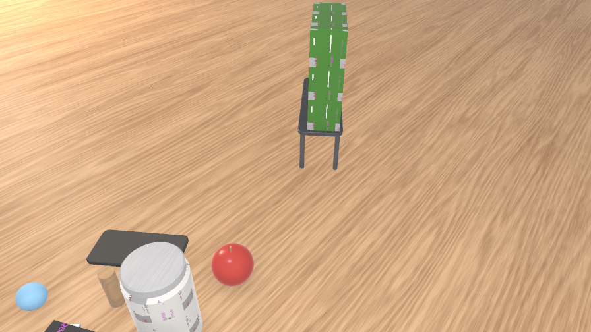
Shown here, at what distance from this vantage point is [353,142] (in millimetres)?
956

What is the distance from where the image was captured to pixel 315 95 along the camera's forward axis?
75.5cm

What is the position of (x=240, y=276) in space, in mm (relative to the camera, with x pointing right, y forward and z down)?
(-81, 605, 163)

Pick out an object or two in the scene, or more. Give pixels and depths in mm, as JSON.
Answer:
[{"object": "cylinder", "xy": [111, 286], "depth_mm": 576}, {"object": "jar", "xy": [160, 289], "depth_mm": 463}, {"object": "ball", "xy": [31, 296], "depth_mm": 579}, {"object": "box", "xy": [326, 66], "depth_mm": 719}]

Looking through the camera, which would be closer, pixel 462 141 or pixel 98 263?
pixel 98 263

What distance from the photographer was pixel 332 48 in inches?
27.53

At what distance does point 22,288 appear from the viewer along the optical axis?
0.585m

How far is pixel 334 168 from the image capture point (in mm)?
871

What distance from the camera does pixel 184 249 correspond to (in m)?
0.687

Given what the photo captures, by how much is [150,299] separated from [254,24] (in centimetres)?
134.6

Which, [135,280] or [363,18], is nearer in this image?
[135,280]

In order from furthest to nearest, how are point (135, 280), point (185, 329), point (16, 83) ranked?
point (16, 83), point (185, 329), point (135, 280)

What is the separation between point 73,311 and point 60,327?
0.311 ft

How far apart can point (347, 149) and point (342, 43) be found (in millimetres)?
297

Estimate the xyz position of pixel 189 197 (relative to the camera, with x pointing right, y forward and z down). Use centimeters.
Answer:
(-20.6, 80.0, 6.1)

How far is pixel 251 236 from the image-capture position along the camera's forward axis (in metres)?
0.718

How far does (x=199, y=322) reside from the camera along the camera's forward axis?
55.7 centimetres

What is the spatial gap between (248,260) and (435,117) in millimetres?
666
